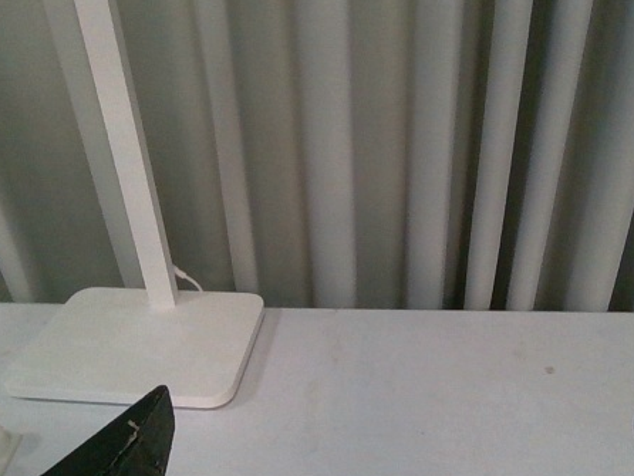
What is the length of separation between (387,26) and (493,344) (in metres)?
0.316

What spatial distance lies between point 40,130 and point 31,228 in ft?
0.405

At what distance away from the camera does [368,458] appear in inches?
16.53

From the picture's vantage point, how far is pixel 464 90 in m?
0.537

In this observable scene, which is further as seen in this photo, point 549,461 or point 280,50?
point 280,50

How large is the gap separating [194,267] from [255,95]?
0.219 metres

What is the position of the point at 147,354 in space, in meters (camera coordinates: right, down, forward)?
(-0.157, 0.109, 0.528)

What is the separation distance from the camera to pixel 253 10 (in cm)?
53.6

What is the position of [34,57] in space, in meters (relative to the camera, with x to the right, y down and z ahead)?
(-0.276, -0.176, 0.578)

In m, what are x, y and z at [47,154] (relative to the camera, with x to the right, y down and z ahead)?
(-0.288, -0.089, 0.626)

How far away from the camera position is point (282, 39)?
545mm

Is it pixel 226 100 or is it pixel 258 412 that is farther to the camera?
pixel 226 100

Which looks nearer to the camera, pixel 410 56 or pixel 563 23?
pixel 563 23

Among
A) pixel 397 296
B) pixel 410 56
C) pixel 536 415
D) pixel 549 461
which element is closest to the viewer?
pixel 549 461

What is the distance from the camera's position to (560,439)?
42.4 cm

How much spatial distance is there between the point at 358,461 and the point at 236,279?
29.5cm

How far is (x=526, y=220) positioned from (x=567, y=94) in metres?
0.127

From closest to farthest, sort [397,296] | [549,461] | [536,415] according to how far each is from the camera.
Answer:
[549,461] → [536,415] → [397,296]

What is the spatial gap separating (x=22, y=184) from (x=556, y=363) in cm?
59.2

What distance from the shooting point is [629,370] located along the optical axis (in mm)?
493

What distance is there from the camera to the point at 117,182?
1.955 feet

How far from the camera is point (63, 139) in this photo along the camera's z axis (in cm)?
61.6

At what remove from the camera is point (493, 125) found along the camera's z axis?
521 mm
